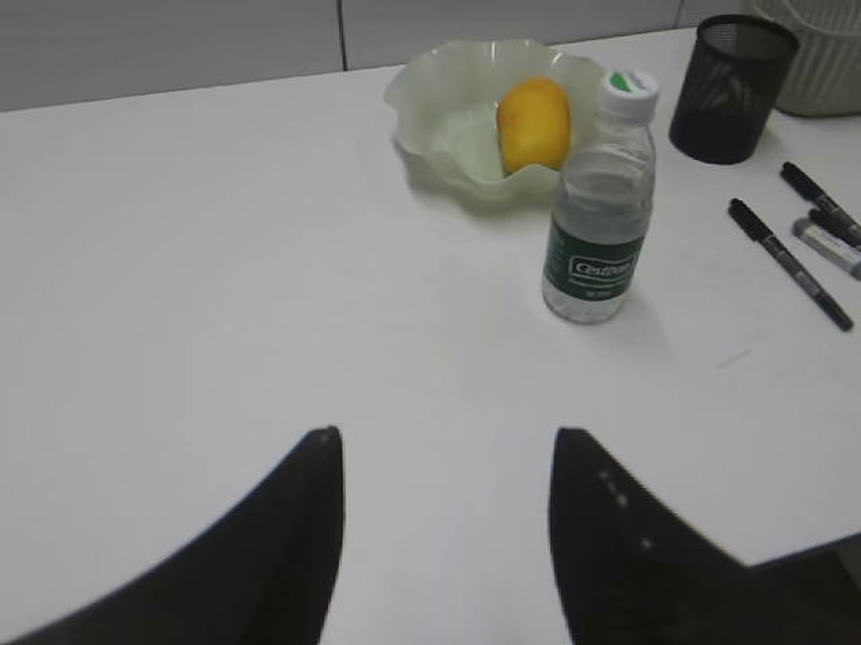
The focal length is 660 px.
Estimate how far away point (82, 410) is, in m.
0.405
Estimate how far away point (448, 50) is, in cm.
61.7
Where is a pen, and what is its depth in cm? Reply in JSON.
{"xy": [745, 218], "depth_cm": 52.8}
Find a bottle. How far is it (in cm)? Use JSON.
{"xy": [602, 208], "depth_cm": 38.7}
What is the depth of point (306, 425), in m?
0.399
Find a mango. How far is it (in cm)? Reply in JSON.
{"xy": [533, 117], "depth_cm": 54.7}
